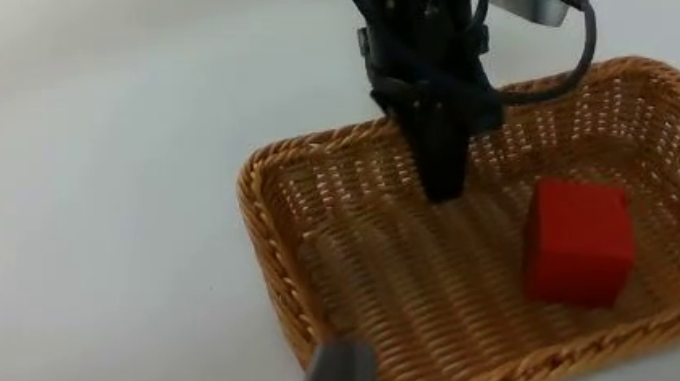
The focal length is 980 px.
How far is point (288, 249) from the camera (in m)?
0.553
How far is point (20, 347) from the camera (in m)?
0.550
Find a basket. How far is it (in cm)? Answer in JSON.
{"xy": [385, 268], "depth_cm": 58.9}
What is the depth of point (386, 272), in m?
0.588
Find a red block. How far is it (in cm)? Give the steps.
Location: (579, 252)
Edge pixels: (572, 304), (587, 184)
Size in pixels = √((587 - 572)² + (304 - 184)²) = 121 px
Physical size ≈ 7.1 cm
Depth = focal length × physical size / size in pixels = 980 × 7.1 / 121 = 57.5 cm
